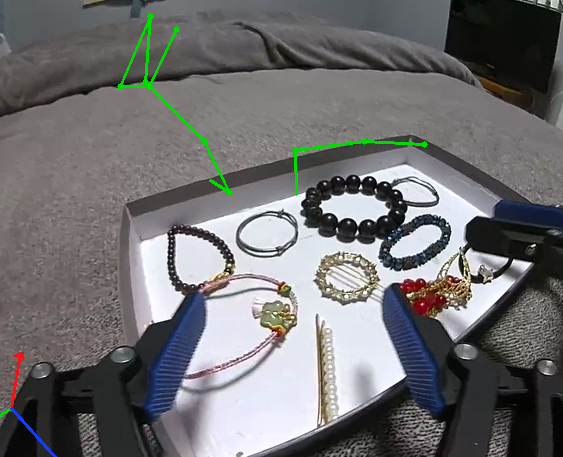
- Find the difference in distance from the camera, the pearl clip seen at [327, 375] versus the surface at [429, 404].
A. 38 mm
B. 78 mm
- B
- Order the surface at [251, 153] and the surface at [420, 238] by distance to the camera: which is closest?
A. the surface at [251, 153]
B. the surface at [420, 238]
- B
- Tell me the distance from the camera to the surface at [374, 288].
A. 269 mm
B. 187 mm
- B
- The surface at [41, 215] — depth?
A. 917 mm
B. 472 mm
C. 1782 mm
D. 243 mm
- D
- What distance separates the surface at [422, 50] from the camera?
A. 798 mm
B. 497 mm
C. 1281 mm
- A
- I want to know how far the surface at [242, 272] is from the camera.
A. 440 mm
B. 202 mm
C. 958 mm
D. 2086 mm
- B
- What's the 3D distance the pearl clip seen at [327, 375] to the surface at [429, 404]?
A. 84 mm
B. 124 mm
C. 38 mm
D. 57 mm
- A
